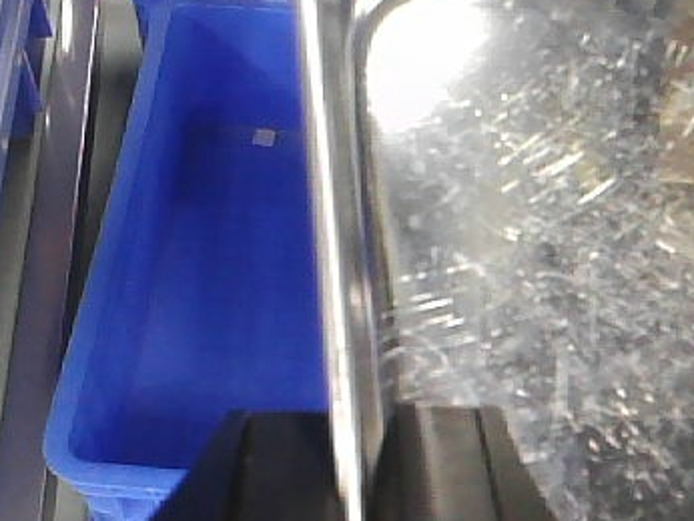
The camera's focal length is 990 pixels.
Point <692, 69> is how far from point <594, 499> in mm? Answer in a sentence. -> My estimate is 82 millimeters.
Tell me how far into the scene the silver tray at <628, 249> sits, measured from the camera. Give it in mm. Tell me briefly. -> Depth: 176 millimeters.
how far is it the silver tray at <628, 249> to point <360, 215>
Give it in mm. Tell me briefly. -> 61 millimeters
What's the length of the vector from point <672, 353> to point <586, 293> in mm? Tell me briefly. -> Around 18 millimeters.
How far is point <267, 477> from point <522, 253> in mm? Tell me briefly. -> Estimated: 82 millimeters.
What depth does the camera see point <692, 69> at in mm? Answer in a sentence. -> The depth is 185 millimeters.
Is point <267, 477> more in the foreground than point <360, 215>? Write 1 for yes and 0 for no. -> 1
